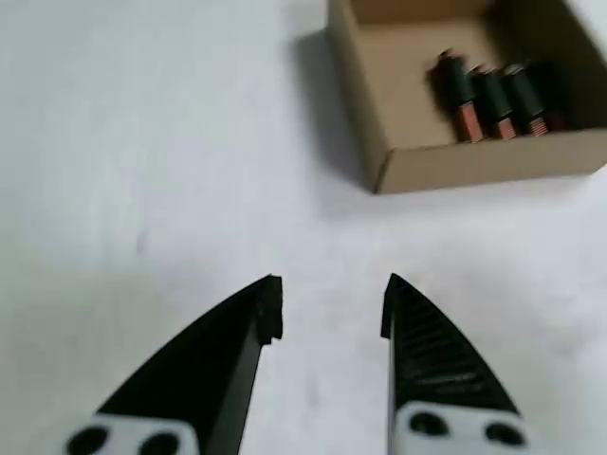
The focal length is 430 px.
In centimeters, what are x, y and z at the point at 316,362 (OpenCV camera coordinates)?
(0.7, 6.9, 21.7)

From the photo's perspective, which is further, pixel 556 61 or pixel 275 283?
pixel 556 61

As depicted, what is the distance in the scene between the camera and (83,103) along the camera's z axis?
28.5 centimetres

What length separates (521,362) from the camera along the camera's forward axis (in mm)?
219

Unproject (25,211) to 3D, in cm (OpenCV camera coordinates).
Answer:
(-16.1, -0.9, 24.9)

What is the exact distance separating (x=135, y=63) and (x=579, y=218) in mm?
308

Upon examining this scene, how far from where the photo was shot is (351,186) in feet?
0.869

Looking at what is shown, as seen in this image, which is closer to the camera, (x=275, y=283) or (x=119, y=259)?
(x=275, y=283)

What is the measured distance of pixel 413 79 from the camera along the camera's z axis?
1.002 ft

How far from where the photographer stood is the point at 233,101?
0.957ft

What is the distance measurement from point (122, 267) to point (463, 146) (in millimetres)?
195

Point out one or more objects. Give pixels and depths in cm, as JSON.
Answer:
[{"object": "open cardboard box", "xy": [410, 170], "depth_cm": 24.1}]

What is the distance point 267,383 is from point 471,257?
133mm

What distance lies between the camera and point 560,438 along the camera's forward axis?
0.666ft

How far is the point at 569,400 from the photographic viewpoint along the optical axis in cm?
21.1

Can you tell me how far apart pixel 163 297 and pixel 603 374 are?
231mm

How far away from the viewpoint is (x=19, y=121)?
0.276m
